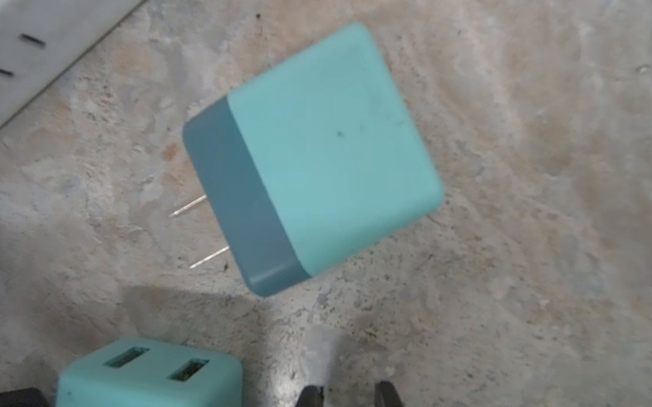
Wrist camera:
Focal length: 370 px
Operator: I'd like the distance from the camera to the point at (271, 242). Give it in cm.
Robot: About 8.4 centimeters from the camera.
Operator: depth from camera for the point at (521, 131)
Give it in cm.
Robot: Close to 9.5 centimeters.
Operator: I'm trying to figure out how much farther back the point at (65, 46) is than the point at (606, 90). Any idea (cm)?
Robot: The gap is 2.4 centimeters.
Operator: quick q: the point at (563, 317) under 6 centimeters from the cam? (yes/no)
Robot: No
